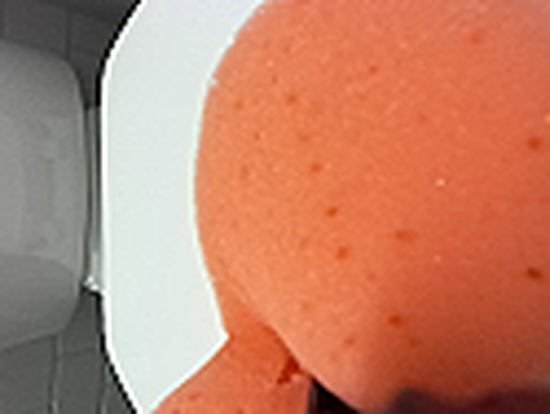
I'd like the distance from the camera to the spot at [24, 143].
38.0cm

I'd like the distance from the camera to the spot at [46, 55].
41.7cm

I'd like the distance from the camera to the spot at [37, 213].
39.6cm

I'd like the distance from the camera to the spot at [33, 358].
59.6cm

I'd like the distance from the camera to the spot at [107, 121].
34.2cm

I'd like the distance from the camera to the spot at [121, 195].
34.5cm

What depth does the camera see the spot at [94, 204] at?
43.9cm

